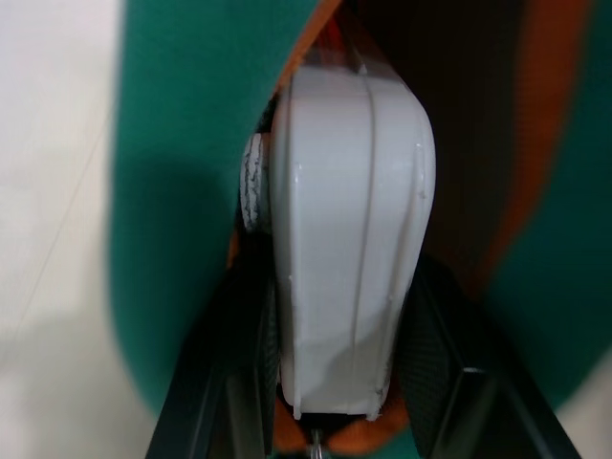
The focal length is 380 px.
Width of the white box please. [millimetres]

27 millimetres.

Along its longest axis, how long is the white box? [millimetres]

82 millimetres.

